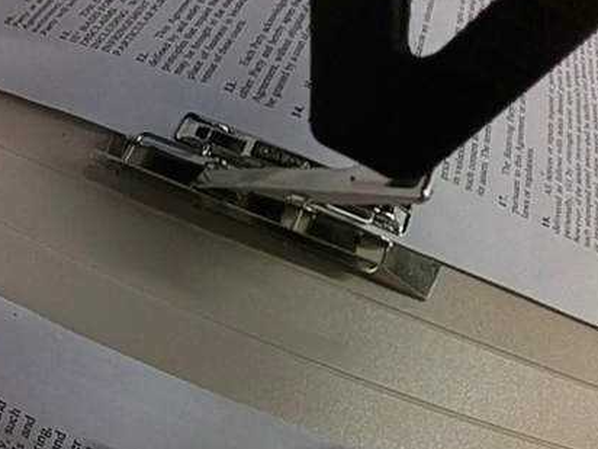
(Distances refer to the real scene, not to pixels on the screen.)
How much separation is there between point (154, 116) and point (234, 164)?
3.1 cm

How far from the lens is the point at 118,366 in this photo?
0.11 metres

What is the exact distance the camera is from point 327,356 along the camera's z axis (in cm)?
12.4

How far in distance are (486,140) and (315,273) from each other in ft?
0.26

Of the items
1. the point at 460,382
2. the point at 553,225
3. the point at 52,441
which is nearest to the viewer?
the point at 52,441

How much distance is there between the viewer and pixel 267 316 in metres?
0.13

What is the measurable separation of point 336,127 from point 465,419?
3.83 inches

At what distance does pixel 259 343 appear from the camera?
12.3cm

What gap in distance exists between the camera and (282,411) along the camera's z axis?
0.384 ft

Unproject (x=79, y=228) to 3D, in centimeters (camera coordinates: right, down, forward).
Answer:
(-6.0, 0.1, 12.6)

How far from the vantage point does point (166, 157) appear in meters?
0.14

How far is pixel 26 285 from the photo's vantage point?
11.7 cm

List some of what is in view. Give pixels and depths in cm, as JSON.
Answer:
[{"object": "folder", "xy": [256, 329], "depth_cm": 12.4}]

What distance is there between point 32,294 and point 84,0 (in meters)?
0.11

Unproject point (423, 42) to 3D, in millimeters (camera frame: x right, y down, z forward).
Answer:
(48, -69, 175)

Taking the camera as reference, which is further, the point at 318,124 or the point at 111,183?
the point at 111,183

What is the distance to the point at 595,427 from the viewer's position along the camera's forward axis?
0.13 meters

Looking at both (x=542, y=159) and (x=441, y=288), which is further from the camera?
(x=542, y=159)
